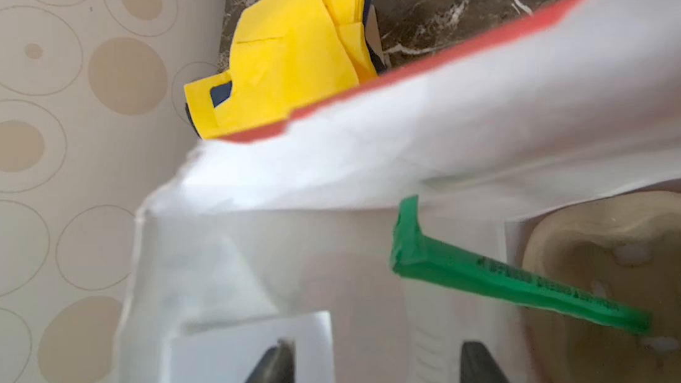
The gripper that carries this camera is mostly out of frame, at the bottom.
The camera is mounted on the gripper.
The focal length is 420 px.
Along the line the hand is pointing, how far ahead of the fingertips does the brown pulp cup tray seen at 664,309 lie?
10.5 cm

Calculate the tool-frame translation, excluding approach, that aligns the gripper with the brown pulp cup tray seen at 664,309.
16.1 cm right, then 10.0 cm down

